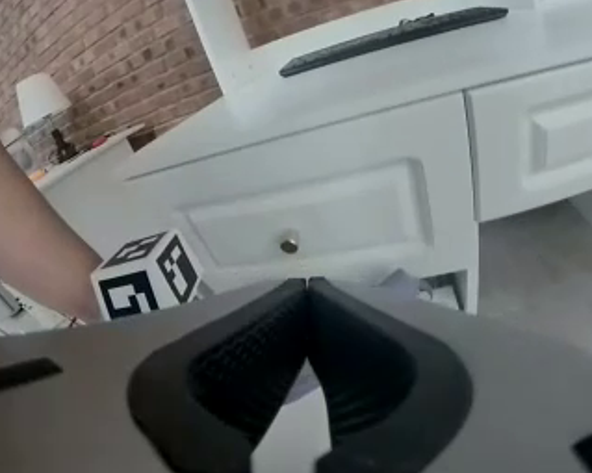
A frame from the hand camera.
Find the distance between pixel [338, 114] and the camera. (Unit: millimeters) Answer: 204 mm
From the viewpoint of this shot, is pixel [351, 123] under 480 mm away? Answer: yes
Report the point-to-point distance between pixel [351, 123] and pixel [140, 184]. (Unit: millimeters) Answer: 242 mm
